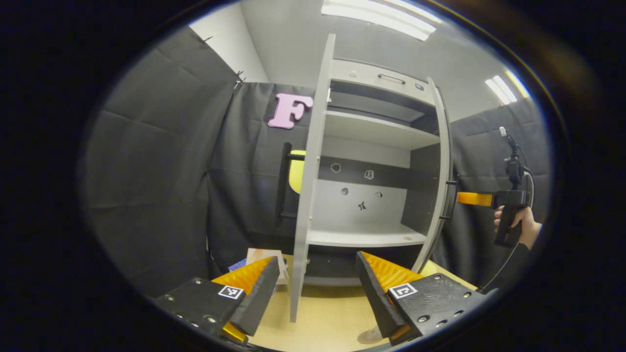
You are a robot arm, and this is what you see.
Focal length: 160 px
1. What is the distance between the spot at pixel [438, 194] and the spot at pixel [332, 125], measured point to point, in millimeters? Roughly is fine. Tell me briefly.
It's about 530 millimeters.
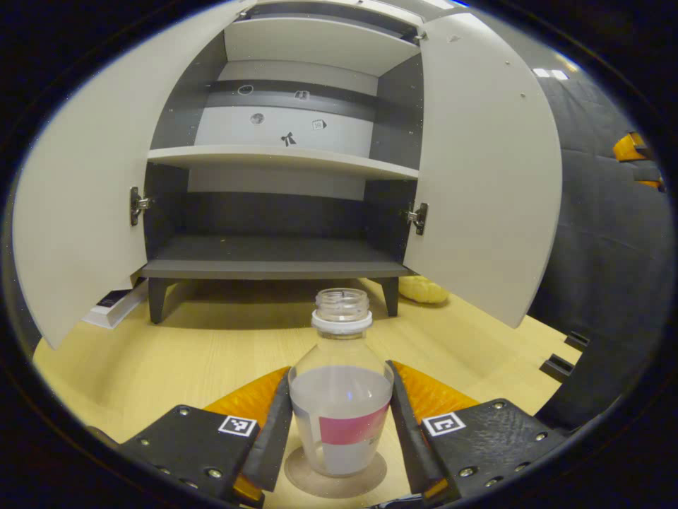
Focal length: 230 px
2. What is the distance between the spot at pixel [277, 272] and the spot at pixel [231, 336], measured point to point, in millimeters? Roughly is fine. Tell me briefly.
It's about 151 millimeters.
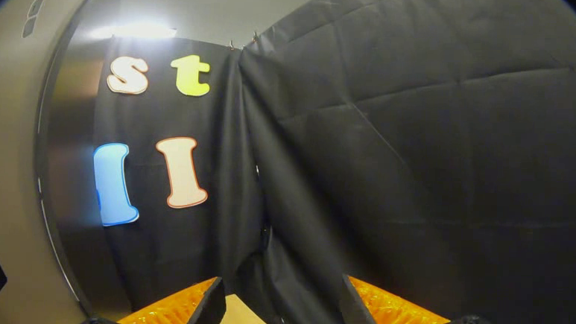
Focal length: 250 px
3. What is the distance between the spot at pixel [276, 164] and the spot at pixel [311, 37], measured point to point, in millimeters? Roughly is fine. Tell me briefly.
It's about 578 millimeters.
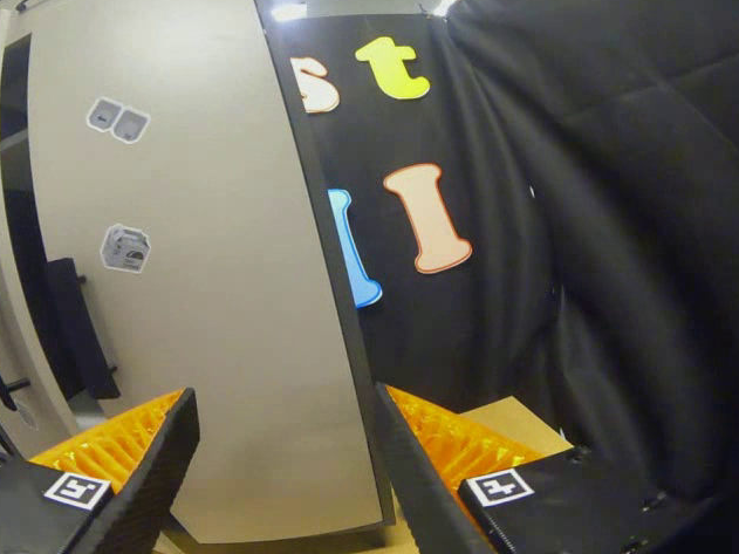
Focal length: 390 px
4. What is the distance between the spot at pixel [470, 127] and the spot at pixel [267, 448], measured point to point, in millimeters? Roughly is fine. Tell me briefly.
It's about 1063 millimeters.
